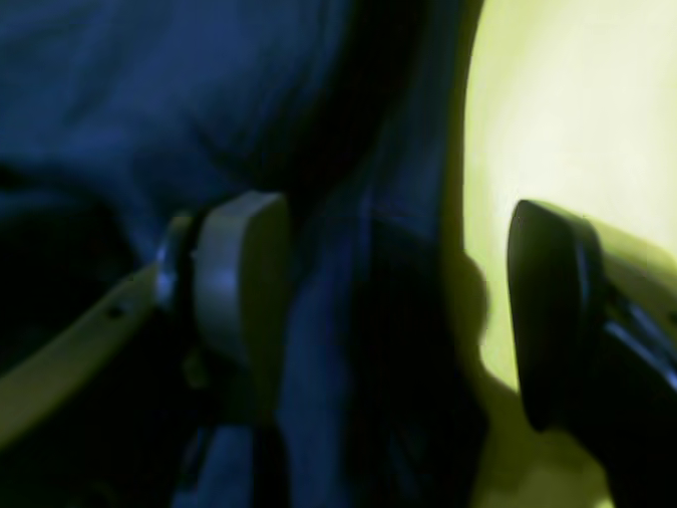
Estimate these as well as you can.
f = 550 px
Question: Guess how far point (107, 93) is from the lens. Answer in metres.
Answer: 0.175

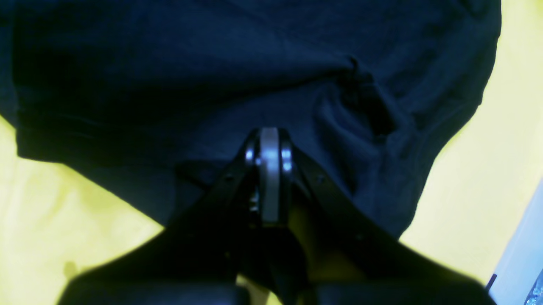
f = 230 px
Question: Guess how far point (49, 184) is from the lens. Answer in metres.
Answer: 0.120

